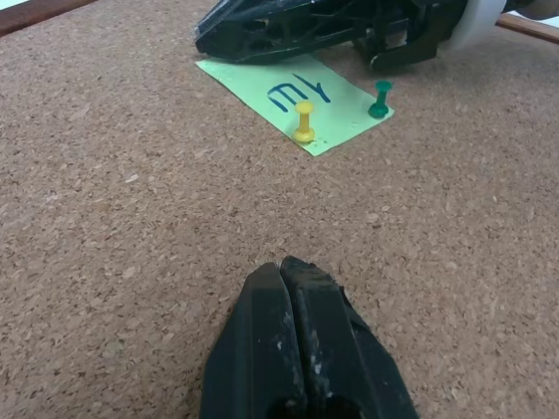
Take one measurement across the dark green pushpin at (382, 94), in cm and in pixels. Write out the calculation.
Actual size ≈ 1.6 cm
Edges: (376, 119), (386, 81)
Apparent size = √((386 - 376)² + (119 - 81)²) = 39 px
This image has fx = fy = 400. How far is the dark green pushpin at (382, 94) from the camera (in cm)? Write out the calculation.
Distance = focal length · actual size / apparent size = 400 · 1.6 / 39 = 16.4 cm
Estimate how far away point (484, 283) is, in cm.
11.2
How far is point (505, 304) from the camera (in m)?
0.109
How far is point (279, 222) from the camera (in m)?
0.120
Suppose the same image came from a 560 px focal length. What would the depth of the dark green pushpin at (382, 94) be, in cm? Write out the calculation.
Distance = focal length · actual size / apparent size = 560 · 1.6 / 39 = 23.0 cm
